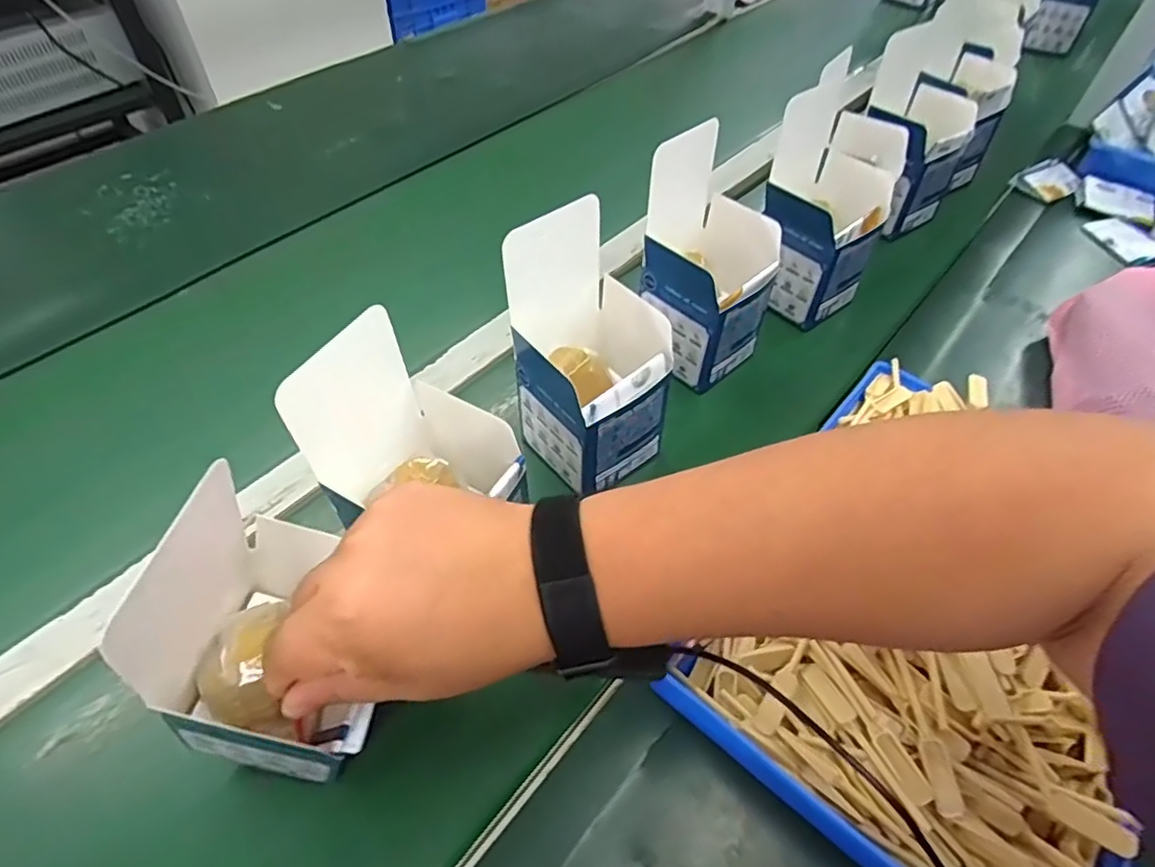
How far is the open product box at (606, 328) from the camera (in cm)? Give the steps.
Edge pixels: (580, 197), (612, 487)
Physical size ≈ 20.3 cm
Size in pixels = √((612 - 580)² + (487 - 197)²) = 292 px
Focal length ≈ 620 px
Distance from the camera = focal length × physical size / size in pixels = 620 × 20.3 / 292 = 43.1 cm
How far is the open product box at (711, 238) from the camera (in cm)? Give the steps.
Edge pixels: (716, 119), (692, 389)
Physical size ≈ 22.0 cm
Size in pixels = √((716 - 692)² + (389 - 119)²) = 271 px
Distance from the camera = focal length × physical size / size in pixels = 620 × 22.0 / 271 = 50.3 cm
